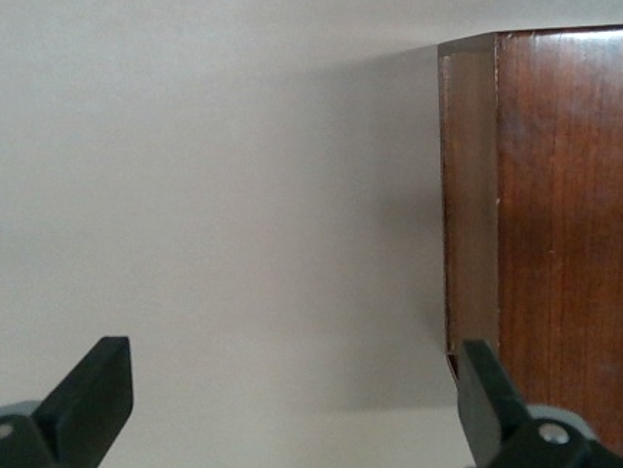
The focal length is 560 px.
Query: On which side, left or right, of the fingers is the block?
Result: right
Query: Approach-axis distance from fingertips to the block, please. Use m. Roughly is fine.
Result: 0.22 m
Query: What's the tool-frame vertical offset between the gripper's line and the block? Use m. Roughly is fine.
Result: 0.05 m up
